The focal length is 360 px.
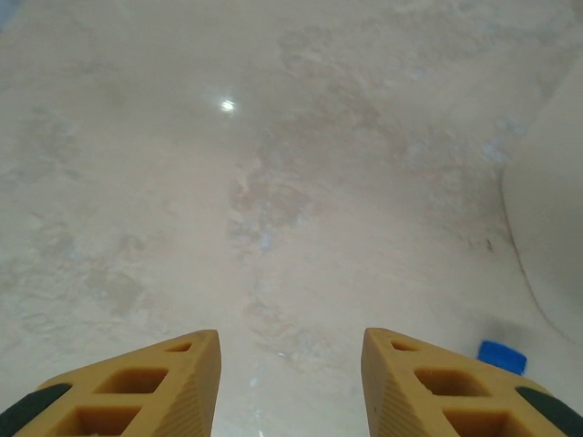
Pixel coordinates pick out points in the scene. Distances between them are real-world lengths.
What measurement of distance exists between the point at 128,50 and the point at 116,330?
37.6 centimetres

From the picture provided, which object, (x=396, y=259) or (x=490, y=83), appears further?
(x=490, y=83)

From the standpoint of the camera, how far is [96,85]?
485 mm

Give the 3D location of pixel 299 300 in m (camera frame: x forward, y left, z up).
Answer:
(0.346, -0.010, -0.082)

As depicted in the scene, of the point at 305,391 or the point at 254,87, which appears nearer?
the point at 305,391

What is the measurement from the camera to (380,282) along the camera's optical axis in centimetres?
34.0

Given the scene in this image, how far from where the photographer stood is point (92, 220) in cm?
41.4

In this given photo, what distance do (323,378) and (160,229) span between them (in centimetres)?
22.9

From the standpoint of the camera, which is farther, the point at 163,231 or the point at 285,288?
the point at 163,231

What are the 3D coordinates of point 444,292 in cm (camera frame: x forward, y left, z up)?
(32.7, -14.3, -7.0)

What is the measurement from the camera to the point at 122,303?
0.374 m

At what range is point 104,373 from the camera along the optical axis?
0.068 meters

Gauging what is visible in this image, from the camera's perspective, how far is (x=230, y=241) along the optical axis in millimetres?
378

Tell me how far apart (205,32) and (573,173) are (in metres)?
0.452

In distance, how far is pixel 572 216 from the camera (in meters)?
0.227

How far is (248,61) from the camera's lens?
45.6cm

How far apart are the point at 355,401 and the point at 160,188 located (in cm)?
30.0

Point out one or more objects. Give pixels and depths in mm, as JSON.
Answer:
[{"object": "blue cap", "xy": [503, 356], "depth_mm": 270}]
